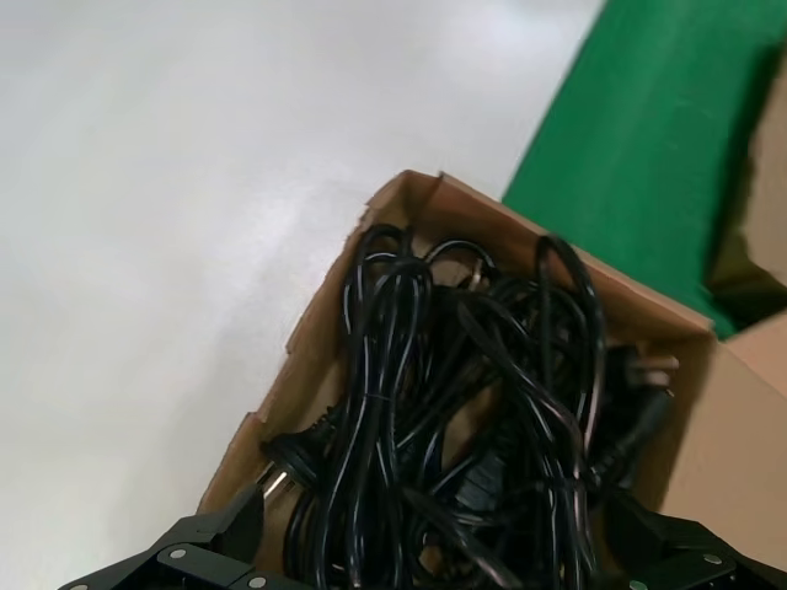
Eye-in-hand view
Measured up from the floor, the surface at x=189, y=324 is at 0 cm.
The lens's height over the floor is 29 cm.
